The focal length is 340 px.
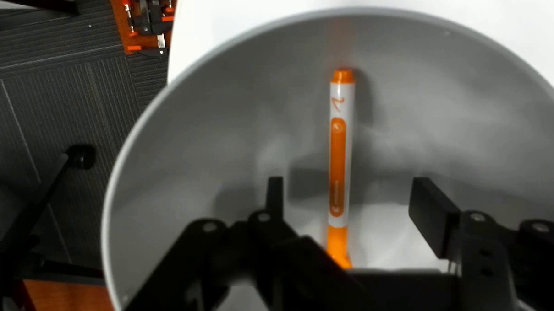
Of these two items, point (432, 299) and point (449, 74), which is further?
point (449, 74)

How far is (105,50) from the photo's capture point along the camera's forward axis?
887mm

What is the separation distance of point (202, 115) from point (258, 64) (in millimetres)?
28

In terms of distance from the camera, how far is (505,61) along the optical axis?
9.8cm

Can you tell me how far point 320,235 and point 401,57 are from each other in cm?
10.3

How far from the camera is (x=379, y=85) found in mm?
150

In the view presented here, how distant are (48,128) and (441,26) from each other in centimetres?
110.9

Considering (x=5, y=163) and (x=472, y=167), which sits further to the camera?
(x=5, y=163)

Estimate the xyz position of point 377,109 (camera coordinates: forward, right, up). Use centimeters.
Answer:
(16.2, 4.9, 2.2)

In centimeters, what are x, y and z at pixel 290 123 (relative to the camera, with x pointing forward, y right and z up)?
(16.3, 0.7, 1.5)

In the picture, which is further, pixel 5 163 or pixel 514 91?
pixel 5 163

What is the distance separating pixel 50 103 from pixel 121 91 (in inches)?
8.21

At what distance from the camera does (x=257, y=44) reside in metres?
0.097

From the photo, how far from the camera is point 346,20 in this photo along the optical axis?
95mm

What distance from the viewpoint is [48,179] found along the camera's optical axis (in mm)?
889

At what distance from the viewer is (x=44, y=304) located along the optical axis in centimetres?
113.1

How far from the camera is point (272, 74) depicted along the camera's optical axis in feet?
0.409
